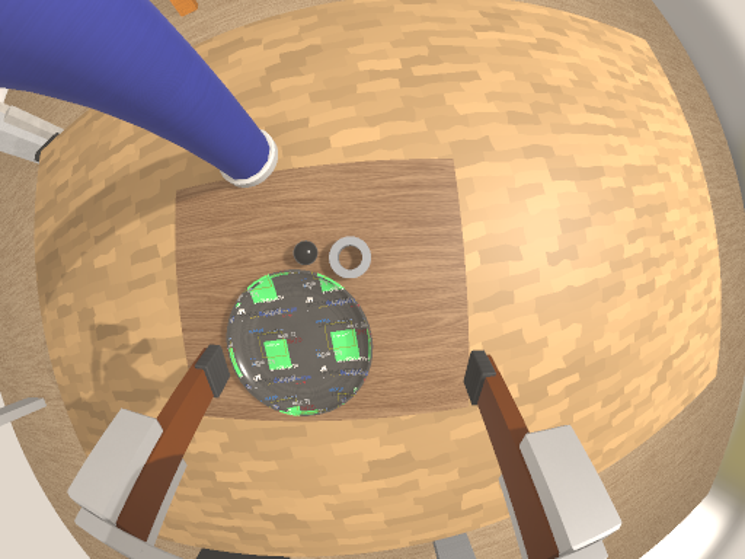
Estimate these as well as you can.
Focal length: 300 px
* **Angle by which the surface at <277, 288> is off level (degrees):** 24
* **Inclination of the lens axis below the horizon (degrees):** 88
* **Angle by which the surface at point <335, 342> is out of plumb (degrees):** 90
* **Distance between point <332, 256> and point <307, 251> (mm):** 33
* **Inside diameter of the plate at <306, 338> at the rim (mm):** 197
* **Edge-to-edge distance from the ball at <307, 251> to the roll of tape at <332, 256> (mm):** 16
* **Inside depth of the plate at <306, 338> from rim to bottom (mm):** 21
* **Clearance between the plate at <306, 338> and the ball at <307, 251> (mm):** 8
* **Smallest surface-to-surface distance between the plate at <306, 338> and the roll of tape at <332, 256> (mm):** 10
